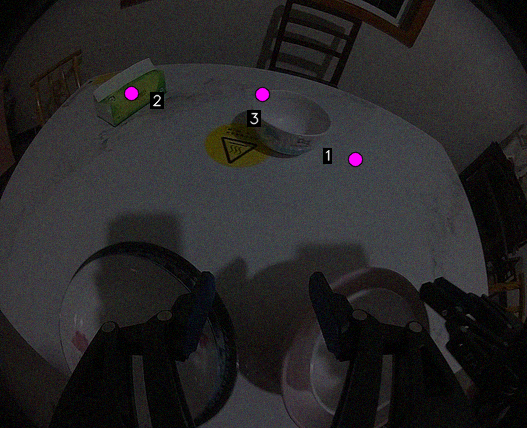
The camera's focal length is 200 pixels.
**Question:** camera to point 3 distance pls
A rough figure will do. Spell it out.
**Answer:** twenty-five centimetres

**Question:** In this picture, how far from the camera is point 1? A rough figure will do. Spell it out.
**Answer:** thirty-two centimetres

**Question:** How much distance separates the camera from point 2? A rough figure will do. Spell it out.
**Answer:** twenty-five centimetres

